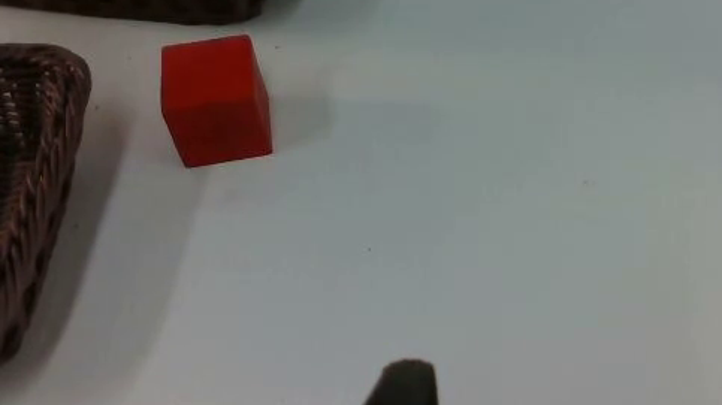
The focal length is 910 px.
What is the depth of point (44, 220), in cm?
42.6
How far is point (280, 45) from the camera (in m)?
0.570
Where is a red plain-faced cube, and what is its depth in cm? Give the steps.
Pixel: (214, 96)
Opposite edges: (206, 40), (223, 160)
Size in the image = sqrt((223 - 206)^2 + (160 - 40)^2) = 121 px
Real size: about 6.6 cm
Depth = focal length * real size / size in the image = 910 * 6.6 / 121 = 49.6 cm
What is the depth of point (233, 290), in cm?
45.2
